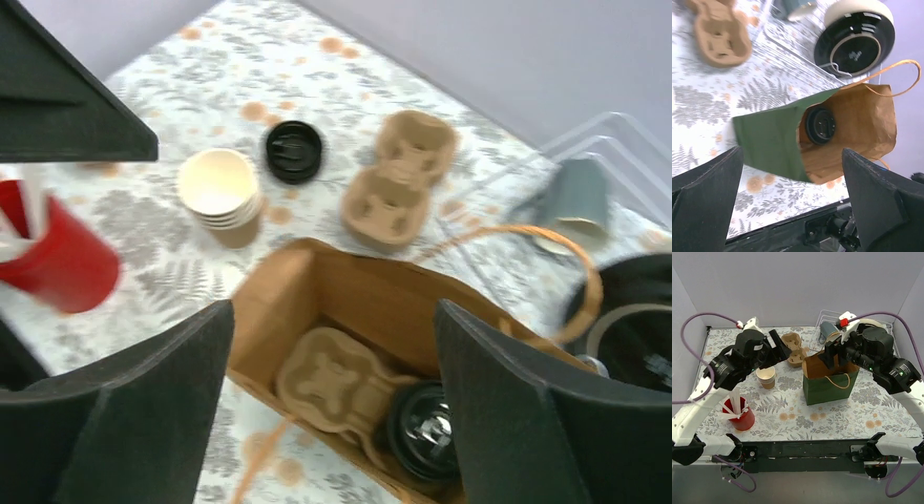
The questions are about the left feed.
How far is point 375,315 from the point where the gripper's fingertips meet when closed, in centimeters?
24.6

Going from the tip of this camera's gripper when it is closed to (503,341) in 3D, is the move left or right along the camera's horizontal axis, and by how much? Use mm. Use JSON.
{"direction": "right", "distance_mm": 43}

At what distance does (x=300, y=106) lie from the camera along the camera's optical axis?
0.68 meters

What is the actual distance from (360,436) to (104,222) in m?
0.46

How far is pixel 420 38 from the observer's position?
686 millimetres

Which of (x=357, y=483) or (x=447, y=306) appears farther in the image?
(x=357, y=483)

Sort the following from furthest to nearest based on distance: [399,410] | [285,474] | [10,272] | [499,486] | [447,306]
[285,474] > [10,272] > [399,410] > [447,306] > [499,486]

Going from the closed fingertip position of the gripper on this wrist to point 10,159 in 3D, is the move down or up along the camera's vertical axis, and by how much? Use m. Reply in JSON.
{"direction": "up", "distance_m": 0.055}

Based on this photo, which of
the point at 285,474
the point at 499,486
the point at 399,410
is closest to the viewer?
the point at 499,486

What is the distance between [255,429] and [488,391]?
44.4cm

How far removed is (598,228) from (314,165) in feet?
1.22

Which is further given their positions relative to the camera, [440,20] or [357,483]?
[440,20]

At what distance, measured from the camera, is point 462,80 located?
0.68m

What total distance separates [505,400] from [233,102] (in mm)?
697

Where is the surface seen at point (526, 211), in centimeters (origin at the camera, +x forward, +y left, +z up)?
(59.6, -27.6, 6.5)

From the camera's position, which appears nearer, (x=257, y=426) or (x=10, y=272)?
(x=10, y=272)

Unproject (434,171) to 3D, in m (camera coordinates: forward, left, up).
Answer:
(0.554, -0.131, 0.114)

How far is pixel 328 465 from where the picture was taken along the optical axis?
469 mm

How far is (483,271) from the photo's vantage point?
0.57m

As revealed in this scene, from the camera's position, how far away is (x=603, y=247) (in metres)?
0.51

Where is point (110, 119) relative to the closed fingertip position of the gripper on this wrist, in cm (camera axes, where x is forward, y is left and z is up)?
(2.5, 9.5, 7.7)

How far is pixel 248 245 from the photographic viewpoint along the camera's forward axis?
1.883 ft

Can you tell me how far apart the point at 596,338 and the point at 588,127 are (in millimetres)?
326

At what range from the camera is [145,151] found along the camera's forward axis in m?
0.19

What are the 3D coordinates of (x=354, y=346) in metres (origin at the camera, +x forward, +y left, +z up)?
(0.477, -0.022, -0.103)

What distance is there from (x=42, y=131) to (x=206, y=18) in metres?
0.74

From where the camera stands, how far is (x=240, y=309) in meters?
0.28
